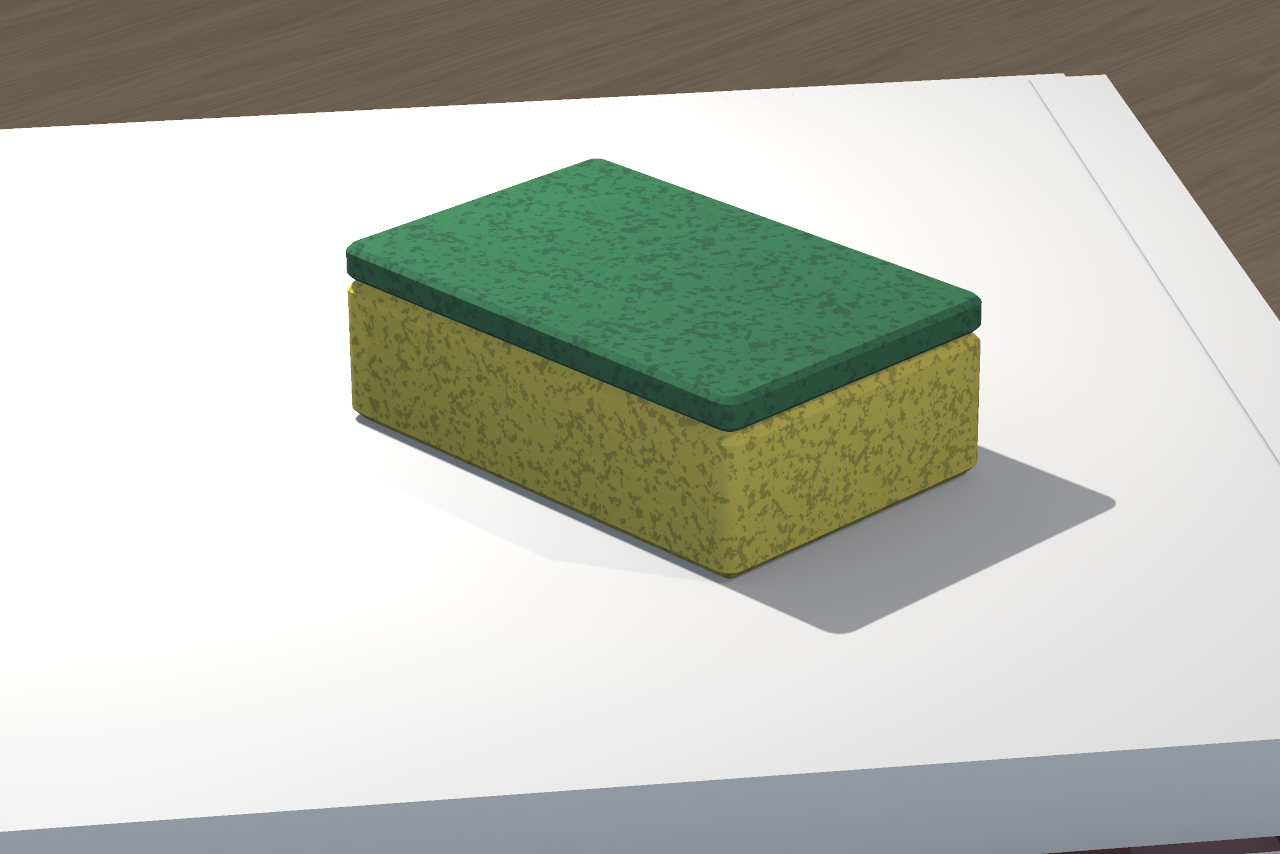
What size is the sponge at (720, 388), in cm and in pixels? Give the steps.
Actual span ≈ 10.9 cm
Opposite edges: (346, 254), (960, 475)
Apparent span = √((960 − 346)² + (475 − 254)²) = 653 px
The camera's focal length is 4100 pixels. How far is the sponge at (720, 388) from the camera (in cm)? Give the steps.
Depth = focal length × actual span ÷ apparent span = 4100 × 10.9 ÷ 653 = 68.4 cm
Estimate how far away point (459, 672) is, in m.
0.614
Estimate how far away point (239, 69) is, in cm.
216.1
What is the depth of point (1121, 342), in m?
0.726
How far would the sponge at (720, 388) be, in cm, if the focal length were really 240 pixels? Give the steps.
Depth = focal length × actual span ÷ apparent span = 240 × 10.9 ÷ 653 = 4.0 cm
